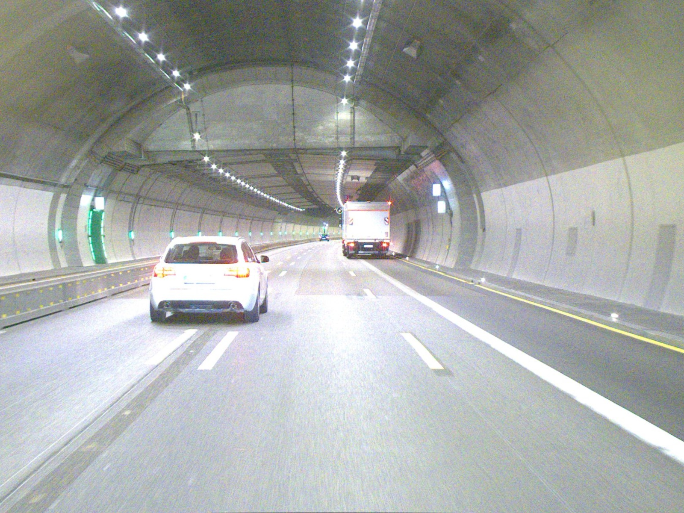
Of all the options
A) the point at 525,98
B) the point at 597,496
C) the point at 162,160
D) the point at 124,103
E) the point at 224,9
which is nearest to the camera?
the point at 597,496

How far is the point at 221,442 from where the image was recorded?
10552mm

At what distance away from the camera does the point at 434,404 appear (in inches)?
514

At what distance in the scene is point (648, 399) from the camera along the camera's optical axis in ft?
45.4

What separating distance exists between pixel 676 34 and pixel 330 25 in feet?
79.0

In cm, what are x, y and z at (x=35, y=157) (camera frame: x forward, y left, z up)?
(4814, 1012, 326)

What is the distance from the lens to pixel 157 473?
9.27 m

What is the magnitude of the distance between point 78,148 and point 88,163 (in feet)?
12.1

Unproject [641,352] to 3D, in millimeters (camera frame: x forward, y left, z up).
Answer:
(19010, -3881, -1231)

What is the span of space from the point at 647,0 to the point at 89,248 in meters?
39.9

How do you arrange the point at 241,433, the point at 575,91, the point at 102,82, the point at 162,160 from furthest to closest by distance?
the point at 162,160 → the point at 102,82 → the point at 575,91 → the point at 241,433

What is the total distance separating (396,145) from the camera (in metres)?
66.1

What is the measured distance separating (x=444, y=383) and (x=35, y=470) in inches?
249

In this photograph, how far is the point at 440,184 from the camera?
73.8 m

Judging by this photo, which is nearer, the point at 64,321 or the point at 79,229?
the point at 64,321

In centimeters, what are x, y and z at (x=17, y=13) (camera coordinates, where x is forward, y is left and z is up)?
(3371, 749, 557)

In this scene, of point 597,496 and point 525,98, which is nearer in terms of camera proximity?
point 597,496

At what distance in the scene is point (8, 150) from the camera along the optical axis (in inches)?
1736

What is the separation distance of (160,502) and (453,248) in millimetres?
62056

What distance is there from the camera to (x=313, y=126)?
212 feet

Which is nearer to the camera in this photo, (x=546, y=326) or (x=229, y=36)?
(x=546, y=326)

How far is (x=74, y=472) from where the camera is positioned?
30.3 ft

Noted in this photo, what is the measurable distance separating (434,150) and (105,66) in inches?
847
